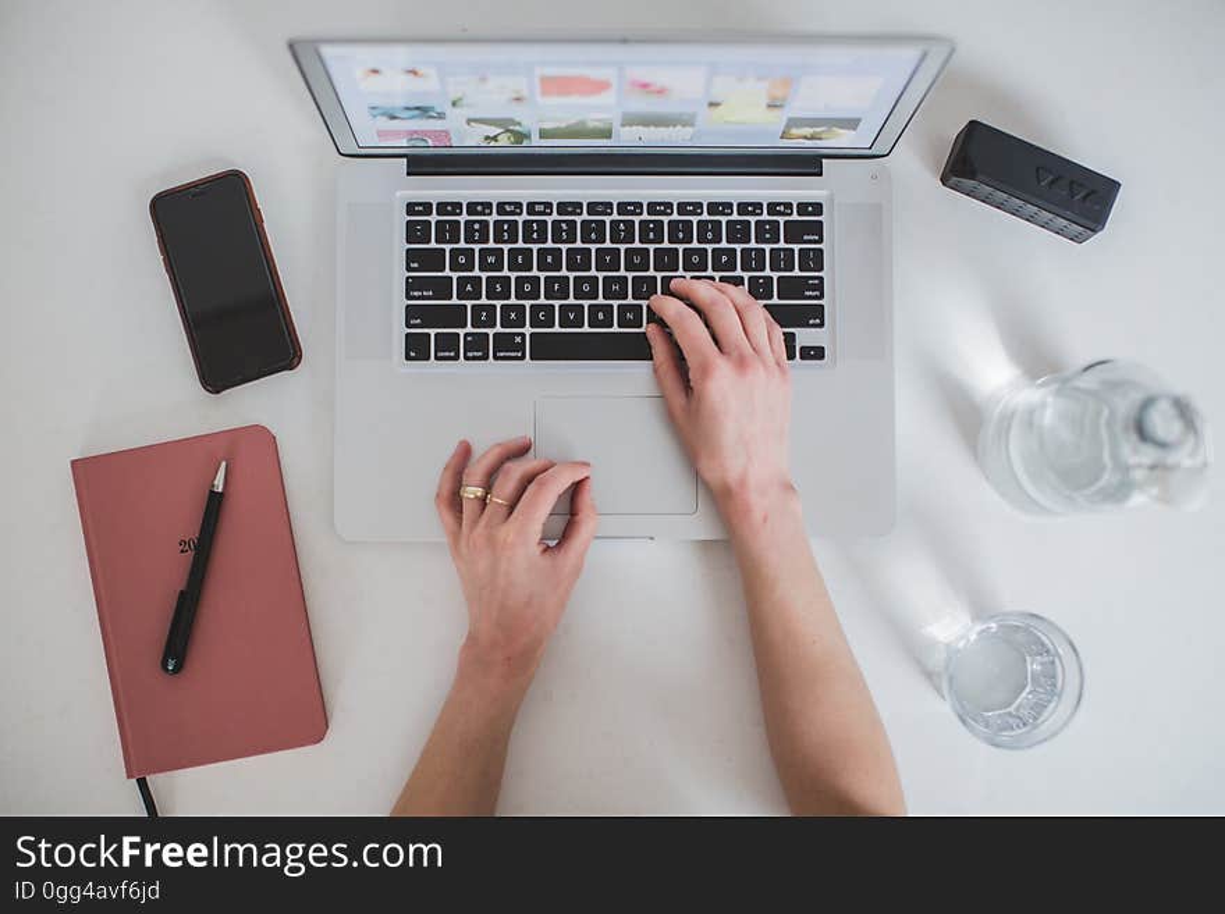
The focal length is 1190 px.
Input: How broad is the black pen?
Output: 11 mm
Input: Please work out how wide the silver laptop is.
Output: 358 mm
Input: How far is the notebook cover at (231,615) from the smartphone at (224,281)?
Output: 221 mm
